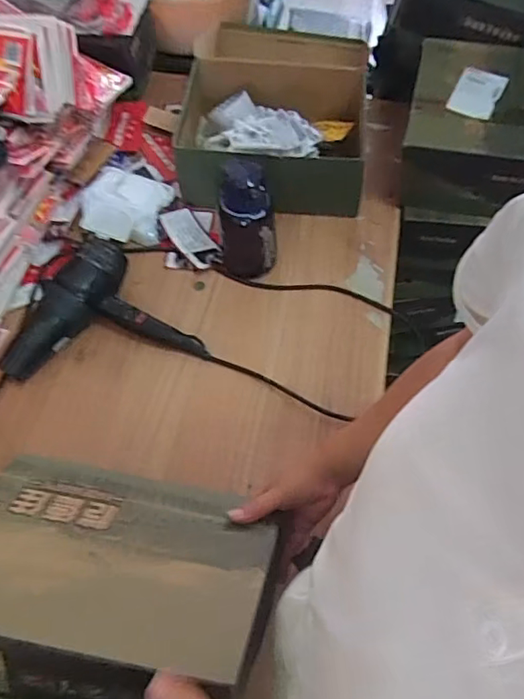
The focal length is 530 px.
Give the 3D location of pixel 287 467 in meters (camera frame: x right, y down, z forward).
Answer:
(0.037, 0.161, 0.720)

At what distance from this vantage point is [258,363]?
815 mm

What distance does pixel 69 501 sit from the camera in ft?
1.904

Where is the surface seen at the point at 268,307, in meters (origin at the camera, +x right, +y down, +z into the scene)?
(0.013, -0.066, 0.869)

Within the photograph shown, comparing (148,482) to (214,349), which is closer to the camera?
(148,482)

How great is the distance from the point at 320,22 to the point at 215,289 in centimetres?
179.5

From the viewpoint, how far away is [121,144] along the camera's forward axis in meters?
1.085

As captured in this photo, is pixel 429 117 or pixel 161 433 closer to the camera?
pixel 161 433

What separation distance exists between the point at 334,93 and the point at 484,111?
12.42 inches

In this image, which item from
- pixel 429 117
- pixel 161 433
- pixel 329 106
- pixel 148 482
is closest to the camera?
pixel 148 482

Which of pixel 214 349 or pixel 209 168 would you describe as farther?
pixel 209 168

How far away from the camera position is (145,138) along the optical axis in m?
1.078

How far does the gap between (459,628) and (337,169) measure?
2.741 feet

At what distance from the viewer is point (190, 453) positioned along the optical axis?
0.742m

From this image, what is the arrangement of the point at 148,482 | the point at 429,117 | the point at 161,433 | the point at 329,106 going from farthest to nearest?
the point at 329,106, the point at 429,117, the point at 161,433, the point at 148,482

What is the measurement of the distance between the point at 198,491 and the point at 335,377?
291mm

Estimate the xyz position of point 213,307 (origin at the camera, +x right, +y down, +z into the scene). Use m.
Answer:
(-0.075, -0.066, 0.872)

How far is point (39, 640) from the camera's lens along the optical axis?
1.465 ft

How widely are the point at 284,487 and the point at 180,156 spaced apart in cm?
58.3

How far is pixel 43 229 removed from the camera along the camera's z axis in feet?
3.045

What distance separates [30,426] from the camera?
752 mm

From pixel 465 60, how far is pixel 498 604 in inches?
41.94

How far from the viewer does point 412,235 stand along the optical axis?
0.988m
